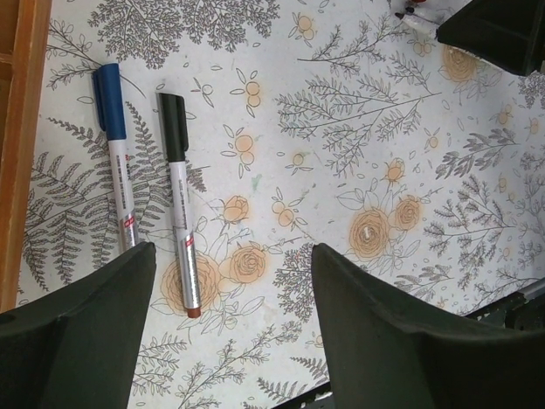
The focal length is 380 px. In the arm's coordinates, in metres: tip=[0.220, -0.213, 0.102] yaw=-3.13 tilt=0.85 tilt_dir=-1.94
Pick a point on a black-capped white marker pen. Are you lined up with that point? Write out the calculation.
Black-capped white marker pen: pixel (179, 208)
Where the gripper would land if it went straight down: (179, 221)
Gap right in the image ≈ 0.000 m
Gap up in the image ≈ 0.008 m
Image right, in the arm's axes = (cos(yaw), sin(yaw)) = (cos(-3.13), sin(-3.13)) = (-1.000, -0.012)
Image up, in the arm's axes = (-sin(yaw), cos(yaw)) = (0.012, -1.000)
Move = gap right × image right + gap up × image up = 0.000 × (-1.000, -0.012) + 0.008 × (0.012, -1.000) = (0.000, -0.008) m
Target = tip + move = (0.220, -0.213) + (0.000, -0.008) = (0.220, -0.221) m
Distance to move = √(0.000² + (-0.008)²) = 0.008 m
Lined up (within 0.02 m)? 0.008 < 0.02, so yes
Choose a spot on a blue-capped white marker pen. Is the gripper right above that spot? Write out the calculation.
Blue-capped white marker pen: pixel (118, 155)
Where the gripper would land if it went straight down: (179, 221)
Gap right in the image ≈ -0.035 m
Gap up in the image ≈ 0.039 m
Image right, in the arm's axes = (cos(yaw), sin(yaw)) = (cos(-3.13), sin(-3.13)) = (-1.000, -0.012)
Image up, in the arm's axes = (-sin(yaw), cos(yaw)) = (0.012, -1.000)
Move = gap right × image right + gap up × image up = -0.035 × (-1.000, -0.012) + 0.039 × (0.012, -1.000) = (0.035, -0.039) m
Target = tip + move = (0.220, -0.213) + (0.035, -0.039) = (0.255, -0.252) m
Distance to move = √(0.035² + (-0.039)²) = 0.052 m
Lined up (within 0.02 m)? 0.052 ≥ 0.02, so no
